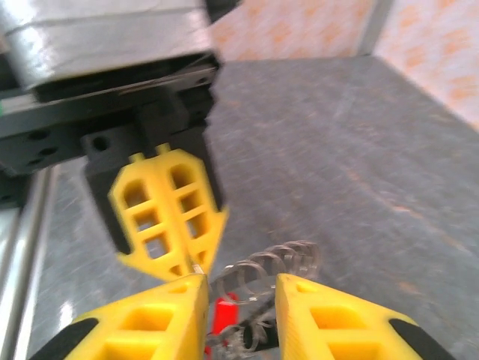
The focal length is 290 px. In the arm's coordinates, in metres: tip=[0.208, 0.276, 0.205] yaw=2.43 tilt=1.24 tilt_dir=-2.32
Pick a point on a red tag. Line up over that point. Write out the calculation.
Red tag: at (222, 313)
Where the gripper would land: below the picture
Gap right in the picture ≈ -0.002 m
Gap up in the picture ≈ 0.060 m
Picture right, in the arm's axes = (cos(yaw), sin(yaw)) = (cos(2.43), sin(2.43)) = (-0.757, 0.653)
Picture up, in the arm's axes = (-sin(yaw), cos(yaw)) = (-0.653, -0.757)
Move = gap right × picture right + gap up × picture up = -0.002 × (-0.757, 0.653) + 0.060 × (-0.653, -0.757) = (-0.038, -0.047) m
Goal = tip + move = (0.208, 0.276) + (-0.038, -0.047) = (0.170, 0.229) m
Distance to move = √((-0.038)² + (-0.047)²) = 0.060 m
Lined up before moving (within 0.02 m)? 0.060 ≥ 0.02, so no
